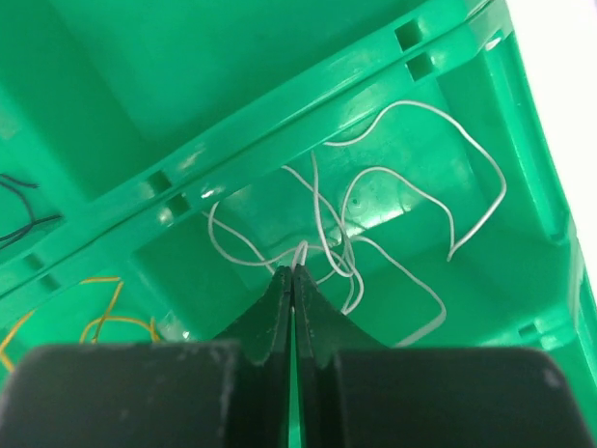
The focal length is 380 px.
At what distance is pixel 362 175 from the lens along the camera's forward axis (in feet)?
0.664

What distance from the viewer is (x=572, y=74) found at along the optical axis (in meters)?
0.193

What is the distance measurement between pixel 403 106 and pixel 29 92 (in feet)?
0.517

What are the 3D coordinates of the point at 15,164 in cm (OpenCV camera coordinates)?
(-15.4, -3.2, 20.2)

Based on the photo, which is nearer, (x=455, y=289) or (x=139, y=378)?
(x=139, y=378)

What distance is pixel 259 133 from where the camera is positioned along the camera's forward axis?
0.120m

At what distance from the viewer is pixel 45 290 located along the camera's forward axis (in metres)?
0.143

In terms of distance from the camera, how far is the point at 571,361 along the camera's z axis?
210 millimetres

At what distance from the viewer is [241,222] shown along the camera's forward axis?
20.9 centimetres

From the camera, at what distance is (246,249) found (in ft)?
0.701

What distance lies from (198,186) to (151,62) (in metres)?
0.096

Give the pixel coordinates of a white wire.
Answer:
(319, 228)

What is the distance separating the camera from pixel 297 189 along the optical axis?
0.205 m

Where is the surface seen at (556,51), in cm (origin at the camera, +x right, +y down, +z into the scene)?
(13.0, -8.6, 18.9)

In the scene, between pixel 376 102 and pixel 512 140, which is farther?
pixel 512 140

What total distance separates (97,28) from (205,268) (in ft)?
0.408

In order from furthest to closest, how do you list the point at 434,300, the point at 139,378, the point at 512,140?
the point at 434,300 > the point at 512,140 > the point at 139,378

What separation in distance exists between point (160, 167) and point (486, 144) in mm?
146
